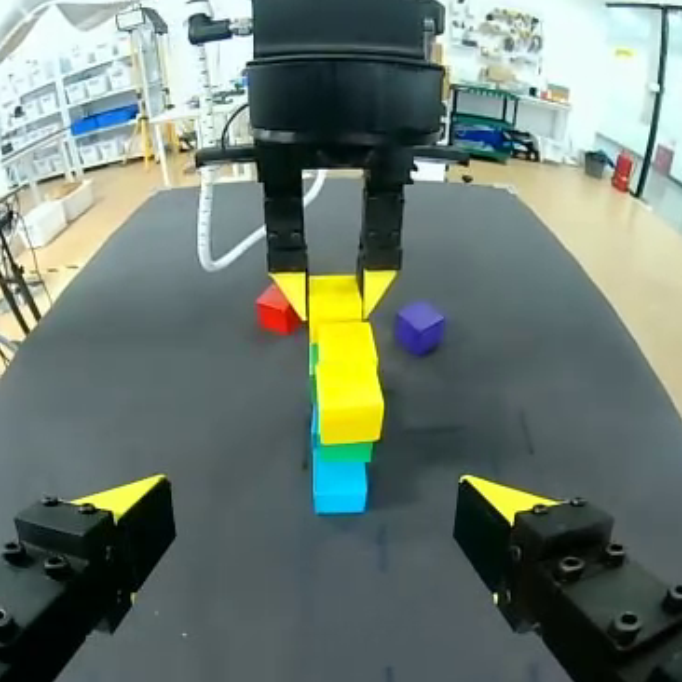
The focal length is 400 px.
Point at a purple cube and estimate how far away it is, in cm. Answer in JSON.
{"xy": [418, 321], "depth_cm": 32.1}
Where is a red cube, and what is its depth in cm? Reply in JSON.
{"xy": [272, 310], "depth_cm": 34.0}
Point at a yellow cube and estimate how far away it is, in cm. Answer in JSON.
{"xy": [347, 386], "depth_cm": 18.9}
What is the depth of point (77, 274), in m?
0.450
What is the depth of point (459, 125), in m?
3.443
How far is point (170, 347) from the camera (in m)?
0.342
